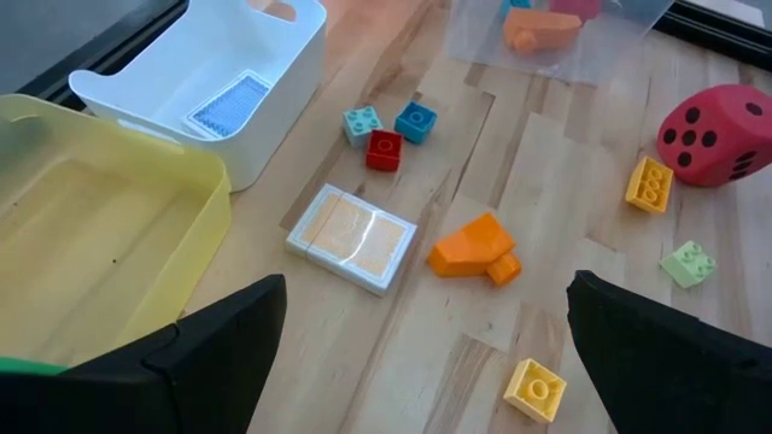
In the image, the sideways direction toward the translucent yellow plastic tray at (116, 205) for the gripper is left.
In this photo, the way the translucent yellow plastic tray at (116, 205) must go, left or right, to reach the small green brick at (688, 264) is right.
Toward the small green brick at (688, 264), the blue brick at (416, 119) must move in the image in this vertical direction: down.
In this shot, the vertical image direction of the blue brick at (416, 119) with respect to the translucent yellow plastic tray at (116, 205) is up.
The photo shows the small green brick at (688, 264), relative to the blue brick at (416, 119), on the right.
